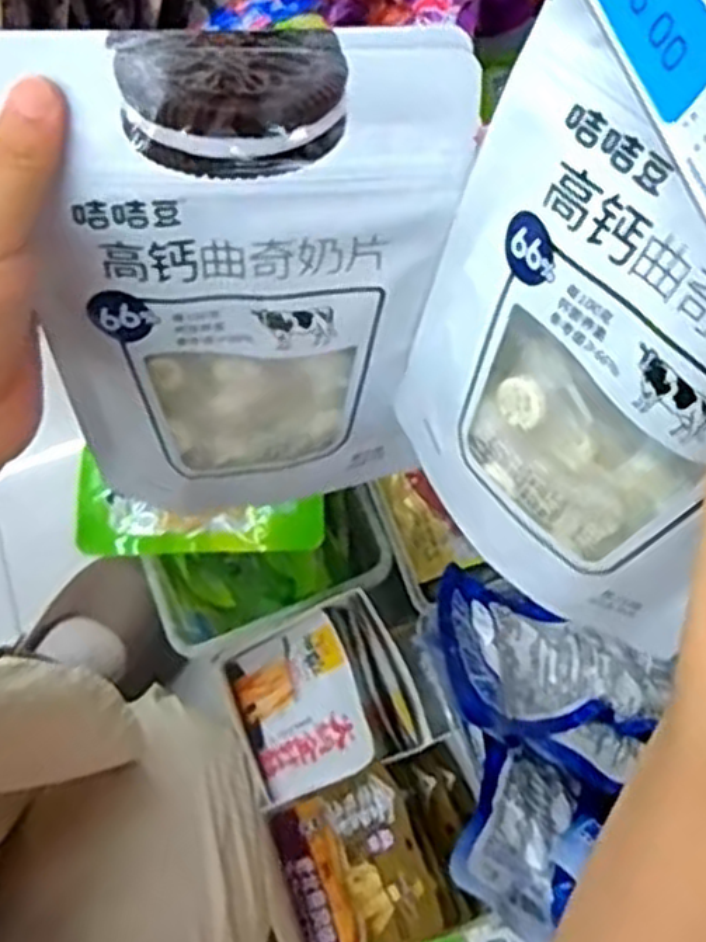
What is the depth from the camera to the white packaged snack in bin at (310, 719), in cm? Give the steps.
Edge pixels: (278, 631), (332, 785)
Real size parallel to the image plane ≈ 10.8 cm
Apparent size = √((332 − 278)² + (785 − 631)²) = 163 px
Focal length ≈ 960 px
Depth = focal length × real size ÷ apparent size = 960 × 10.8 ÷ 163 = 63.6 cm
